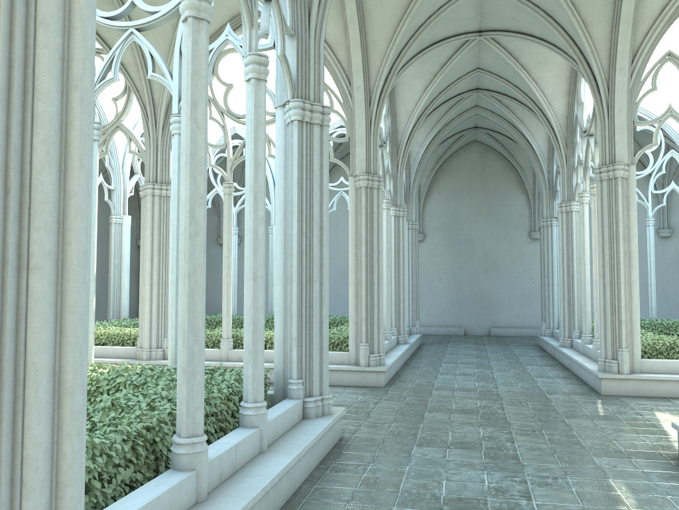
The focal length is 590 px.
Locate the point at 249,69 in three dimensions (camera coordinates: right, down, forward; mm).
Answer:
(-844, -1742, 5526)

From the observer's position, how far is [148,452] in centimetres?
443

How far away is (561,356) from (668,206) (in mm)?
11046

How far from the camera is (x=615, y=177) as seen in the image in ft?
34.4

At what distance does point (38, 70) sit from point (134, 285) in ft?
82.6

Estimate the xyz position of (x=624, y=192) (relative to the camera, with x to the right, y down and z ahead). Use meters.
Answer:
(5.07, -1.12, 10.47)

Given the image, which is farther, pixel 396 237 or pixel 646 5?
pixel 396 237

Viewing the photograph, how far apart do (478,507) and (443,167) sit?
20095 mm

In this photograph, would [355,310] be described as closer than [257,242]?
No

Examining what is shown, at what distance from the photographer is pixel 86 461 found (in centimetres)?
355

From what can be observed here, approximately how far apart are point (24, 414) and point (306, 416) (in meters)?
4.56

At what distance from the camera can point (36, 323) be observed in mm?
2449

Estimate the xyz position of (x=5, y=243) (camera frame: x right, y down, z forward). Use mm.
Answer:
(-1367, -48, 2408)

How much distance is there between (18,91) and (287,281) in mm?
4655

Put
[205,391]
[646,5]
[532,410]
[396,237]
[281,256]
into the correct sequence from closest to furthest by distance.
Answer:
1. [205,391]
2. [281,256]
3. [532,410]
4. [646,5]
5. [396,237]

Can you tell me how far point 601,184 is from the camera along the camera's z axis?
10765 millimetres

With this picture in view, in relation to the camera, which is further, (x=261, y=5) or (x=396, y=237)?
(x=396, y=237)

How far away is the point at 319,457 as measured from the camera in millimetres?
6247

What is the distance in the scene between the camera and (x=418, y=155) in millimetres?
19170

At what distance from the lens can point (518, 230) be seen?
2324cm

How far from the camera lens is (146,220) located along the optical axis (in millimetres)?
12402

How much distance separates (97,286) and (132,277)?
2.56 m

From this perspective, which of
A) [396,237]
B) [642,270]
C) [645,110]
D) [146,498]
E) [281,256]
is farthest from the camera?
[642,270]
